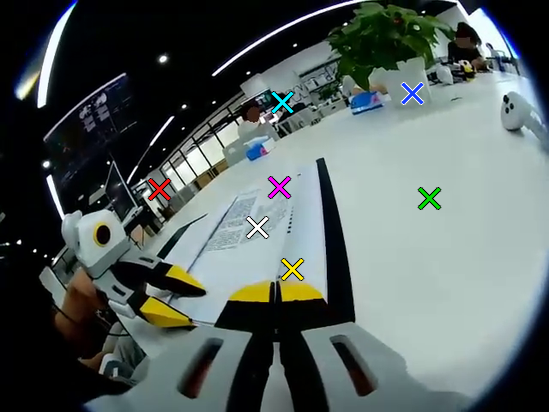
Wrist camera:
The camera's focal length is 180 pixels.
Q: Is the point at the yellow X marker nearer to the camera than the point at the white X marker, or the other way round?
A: the point at the yellow X marker
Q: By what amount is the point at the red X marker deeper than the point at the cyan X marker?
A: 315.3 cm
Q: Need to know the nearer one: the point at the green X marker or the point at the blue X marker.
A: the point at the green X marker
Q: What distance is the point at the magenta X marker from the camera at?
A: 33.2 cm
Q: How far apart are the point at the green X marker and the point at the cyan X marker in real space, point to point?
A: 237.7 cm
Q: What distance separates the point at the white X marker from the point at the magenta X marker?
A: 12.1 cm
